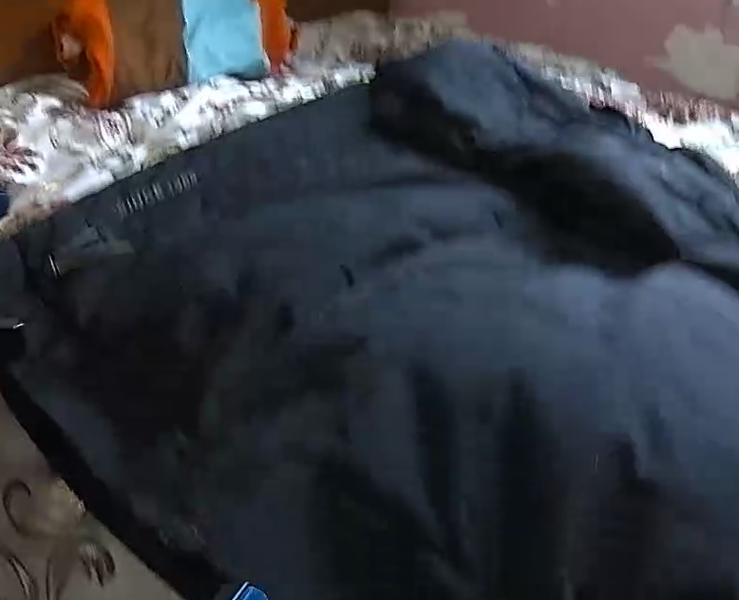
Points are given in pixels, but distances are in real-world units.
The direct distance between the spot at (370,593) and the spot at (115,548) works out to 6 inches.
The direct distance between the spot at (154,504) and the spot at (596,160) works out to 12 inches.
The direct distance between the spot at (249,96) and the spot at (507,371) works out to 34 inches.
